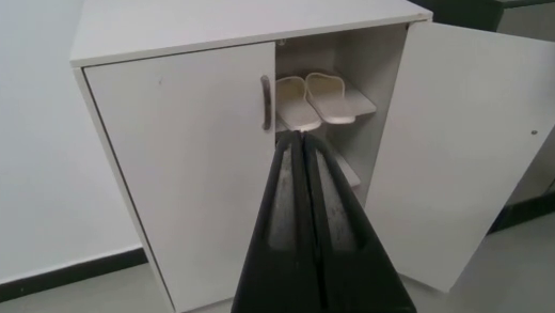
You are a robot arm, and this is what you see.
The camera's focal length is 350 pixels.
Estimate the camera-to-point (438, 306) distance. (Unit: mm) ~1018 mm
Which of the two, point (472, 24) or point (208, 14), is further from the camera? Point (472, 24)
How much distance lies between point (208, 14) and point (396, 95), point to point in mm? ~345 mm
